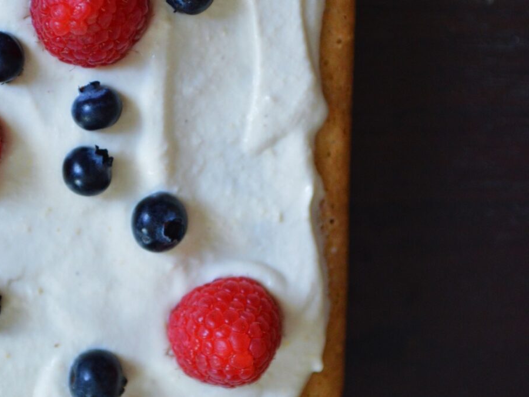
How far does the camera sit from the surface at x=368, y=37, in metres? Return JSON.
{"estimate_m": 0.267}
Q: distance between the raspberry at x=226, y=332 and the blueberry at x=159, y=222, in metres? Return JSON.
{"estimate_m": 0.026}
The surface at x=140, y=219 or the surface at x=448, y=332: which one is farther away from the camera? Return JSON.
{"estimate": "surface at x=448, y=332"}
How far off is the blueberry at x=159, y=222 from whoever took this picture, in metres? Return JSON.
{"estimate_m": 0.211}
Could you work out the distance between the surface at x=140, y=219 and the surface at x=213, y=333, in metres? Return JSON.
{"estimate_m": 0.027}
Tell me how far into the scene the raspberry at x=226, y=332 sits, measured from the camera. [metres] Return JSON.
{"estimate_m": 0.204}
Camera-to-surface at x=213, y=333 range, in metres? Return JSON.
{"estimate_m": 0.205}
